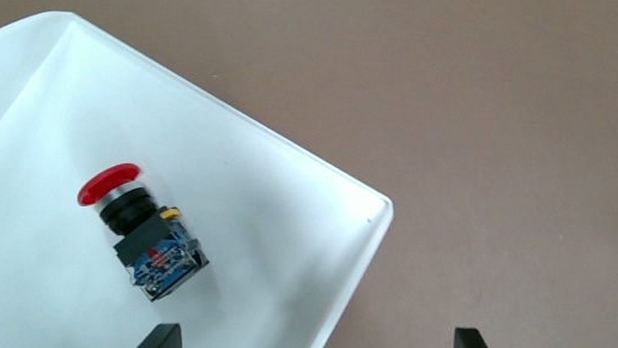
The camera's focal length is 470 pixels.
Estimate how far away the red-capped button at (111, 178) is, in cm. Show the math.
Actual size ≈ 3.7 cm
Opposite edges: (78, 199), (135, 165)
Apparent size = √((135 − 78)² + (199 − 165)²) = 66 px
Distance from the camera = focal length × actual size / apparent size = 470 × 3.7 / 66 = 26.3 cm
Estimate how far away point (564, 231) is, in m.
0.43
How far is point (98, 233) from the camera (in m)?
0.30
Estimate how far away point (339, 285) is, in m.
0.29
